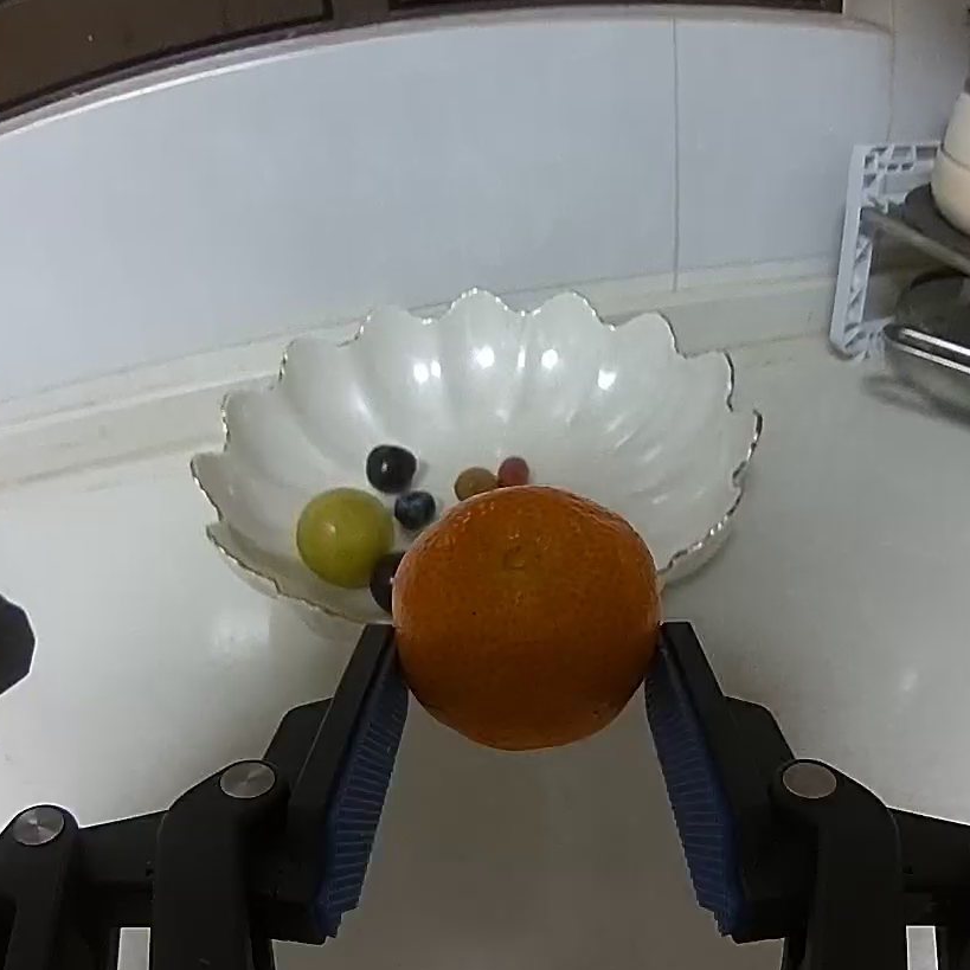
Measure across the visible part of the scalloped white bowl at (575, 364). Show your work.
True span ≈ 27.9 cm
Edge pixels: (199, 484), (756, 412)
Span in the image = sqrt((756 - 199)^2 + (484 - 412)^2) = 562 px
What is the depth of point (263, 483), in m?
0.382
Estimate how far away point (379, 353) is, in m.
0.460
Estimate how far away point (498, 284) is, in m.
0.494
